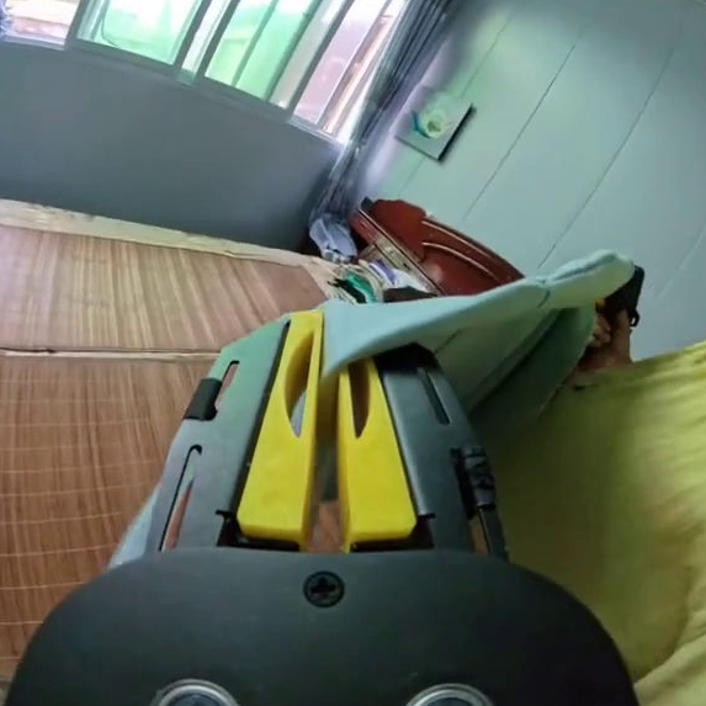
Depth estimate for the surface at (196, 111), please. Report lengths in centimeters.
168.5

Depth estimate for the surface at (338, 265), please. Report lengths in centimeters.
242.6

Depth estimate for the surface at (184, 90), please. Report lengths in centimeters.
154.6

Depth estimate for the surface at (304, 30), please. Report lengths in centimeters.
175.5

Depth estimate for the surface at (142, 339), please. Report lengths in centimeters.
104.2

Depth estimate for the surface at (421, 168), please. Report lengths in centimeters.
244.6

